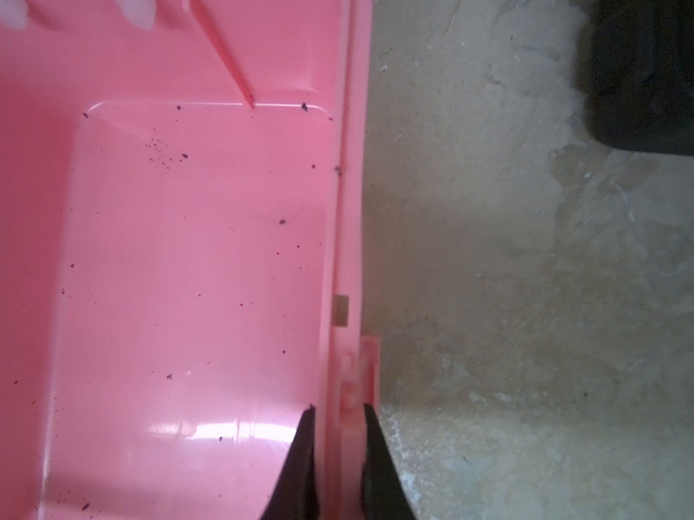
how far the spot at <177, 210> from the spot at <568, 203>
Report lengths in inches. Answer in JSON.
Answer:
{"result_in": 7.4}
Checking: how far is the spot at <581, 323> from my camera right now? Report lengths in inches. Answer in JSON.
Answer:
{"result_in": 5.6}
Tell me the distance between the camera and the spot at <568, 203>. Report lengths in inches. Answer in JSON.
Answer:
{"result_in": 5.7}
What's the 3D distance the spot at <581, 323> to the spot at <109, 476>? Report lengths in inches. Answer in JSON.
Answer:
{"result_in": 9.1}
